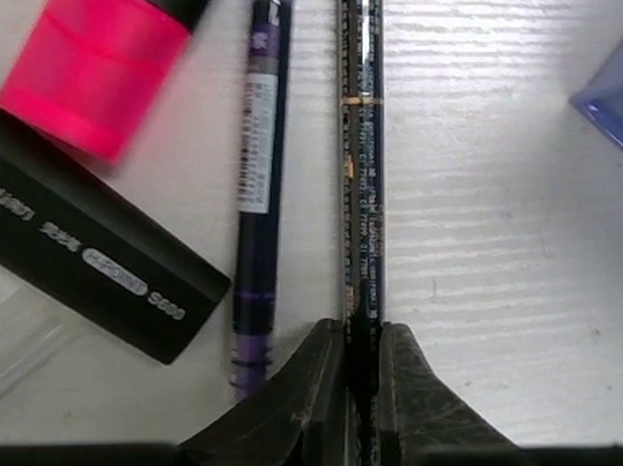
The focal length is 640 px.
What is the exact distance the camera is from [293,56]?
147 millimetres

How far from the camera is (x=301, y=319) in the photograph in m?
0.150

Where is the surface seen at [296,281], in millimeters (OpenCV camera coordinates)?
(-3, 11, 150)

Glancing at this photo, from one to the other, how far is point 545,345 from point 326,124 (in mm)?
76

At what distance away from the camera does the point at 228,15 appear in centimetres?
14.7

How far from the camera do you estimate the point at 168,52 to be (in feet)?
0.442

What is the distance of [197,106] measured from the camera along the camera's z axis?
0.484ft

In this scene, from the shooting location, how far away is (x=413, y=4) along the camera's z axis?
0.147 m

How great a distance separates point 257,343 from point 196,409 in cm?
2.4

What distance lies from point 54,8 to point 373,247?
7.9cm

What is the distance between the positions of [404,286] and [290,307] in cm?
2.7

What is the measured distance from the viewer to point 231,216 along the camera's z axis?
14.8 cm

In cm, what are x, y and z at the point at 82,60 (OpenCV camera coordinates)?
(-4.3, -3.3, 12.9)

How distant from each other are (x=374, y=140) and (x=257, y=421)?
7.5 cm

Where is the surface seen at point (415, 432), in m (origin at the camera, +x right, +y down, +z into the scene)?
(0.013, 0.026, 0.080)

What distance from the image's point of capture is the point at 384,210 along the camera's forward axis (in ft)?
0.490

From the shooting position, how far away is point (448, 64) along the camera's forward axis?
148 mm

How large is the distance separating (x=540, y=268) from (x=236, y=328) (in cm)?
7.4
